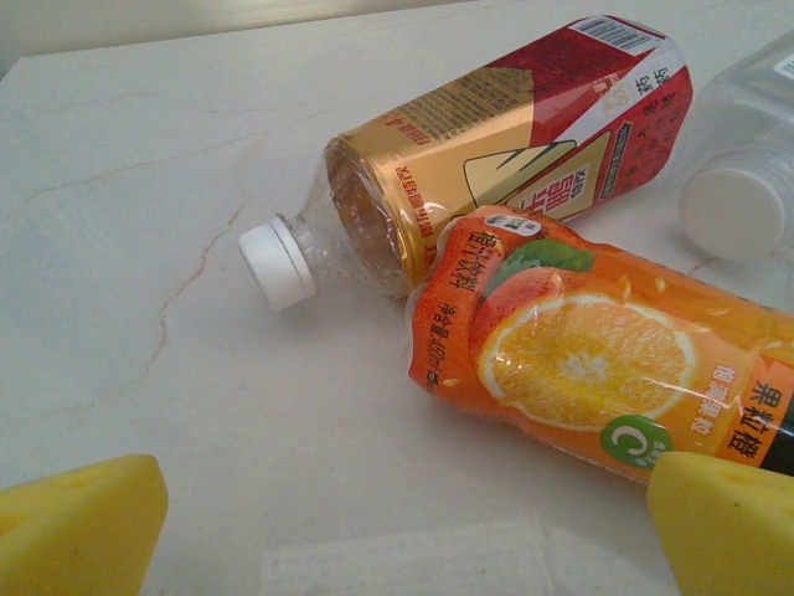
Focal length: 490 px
- left/right shift for the white label at (611, 31): Right by 8 cm
- the white label at (611, 31) z distance from camera: 19 cm
- up-down alignment to the white label at (611, 31), tool frame: Up by 8 cm
